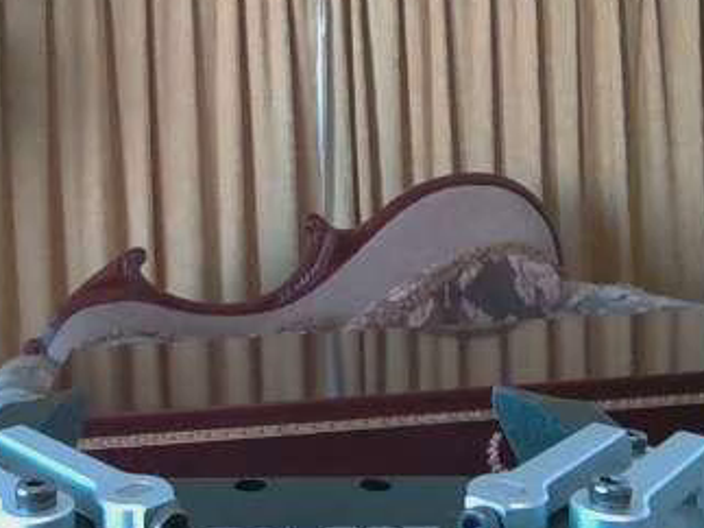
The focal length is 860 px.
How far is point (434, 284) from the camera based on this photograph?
2509 millimetres

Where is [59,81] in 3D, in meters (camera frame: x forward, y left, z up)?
(2.955, 1.049, 0.654)

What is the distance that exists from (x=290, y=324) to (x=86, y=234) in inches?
38.65

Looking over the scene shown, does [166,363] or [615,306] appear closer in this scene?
[166,363]

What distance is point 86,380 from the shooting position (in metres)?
1.177

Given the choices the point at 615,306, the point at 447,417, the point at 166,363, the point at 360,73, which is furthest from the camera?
the point at 360,73

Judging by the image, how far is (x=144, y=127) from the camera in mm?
3038

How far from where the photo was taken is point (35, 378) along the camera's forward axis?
214.1 centimetres

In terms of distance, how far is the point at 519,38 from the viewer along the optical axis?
337.1 centimetres

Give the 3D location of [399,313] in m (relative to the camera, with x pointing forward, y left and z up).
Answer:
(2.458, -0.127, -0.134)

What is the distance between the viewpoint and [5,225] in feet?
9.702

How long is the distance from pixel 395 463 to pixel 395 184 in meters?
2.276

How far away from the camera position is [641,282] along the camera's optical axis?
3575 millimetres

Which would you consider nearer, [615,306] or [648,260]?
[615,306]

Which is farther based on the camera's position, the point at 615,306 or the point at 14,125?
the point at 14,125

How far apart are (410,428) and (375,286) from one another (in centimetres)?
156.6

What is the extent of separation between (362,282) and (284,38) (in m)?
1.028

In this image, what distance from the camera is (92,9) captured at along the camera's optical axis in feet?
9.707

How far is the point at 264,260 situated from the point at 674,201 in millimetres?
1667

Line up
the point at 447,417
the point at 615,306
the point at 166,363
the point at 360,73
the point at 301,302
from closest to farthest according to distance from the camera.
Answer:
the point at 447,417
the point at 166,363
the point at 615,306
the point at 301,302
the point at 360,73

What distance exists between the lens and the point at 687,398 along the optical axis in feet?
3.817

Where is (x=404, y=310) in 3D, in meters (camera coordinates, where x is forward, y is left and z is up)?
(2.479, -0.141, -0.129)

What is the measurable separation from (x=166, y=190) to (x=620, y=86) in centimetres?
181.9
